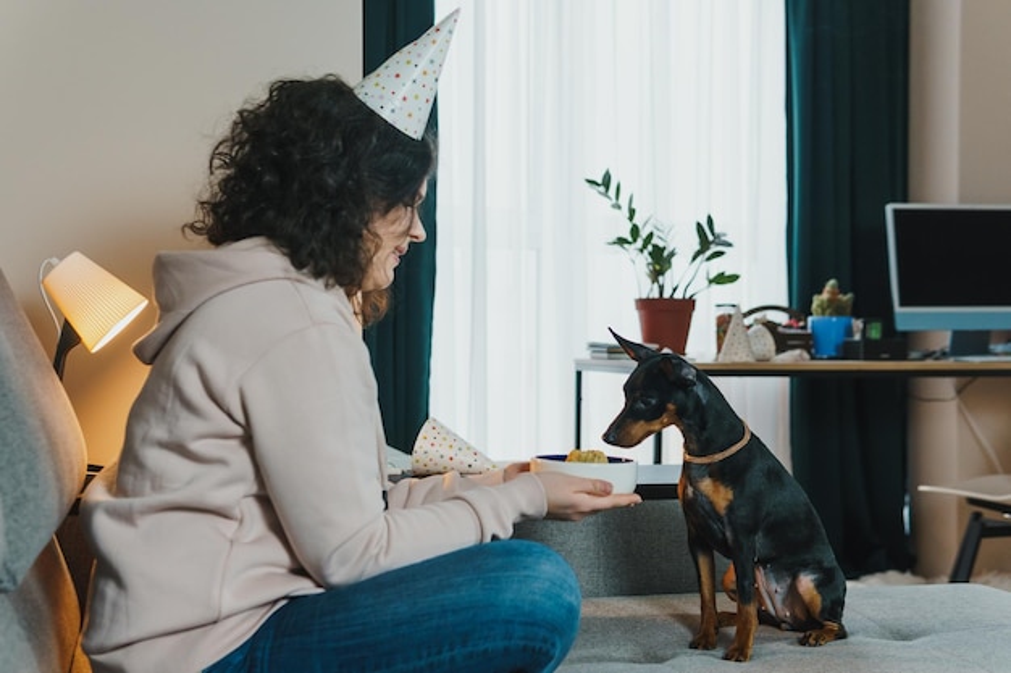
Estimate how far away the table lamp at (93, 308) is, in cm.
178.3
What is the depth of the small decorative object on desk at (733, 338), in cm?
335.8
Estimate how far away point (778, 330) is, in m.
3.615
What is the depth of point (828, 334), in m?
3.666
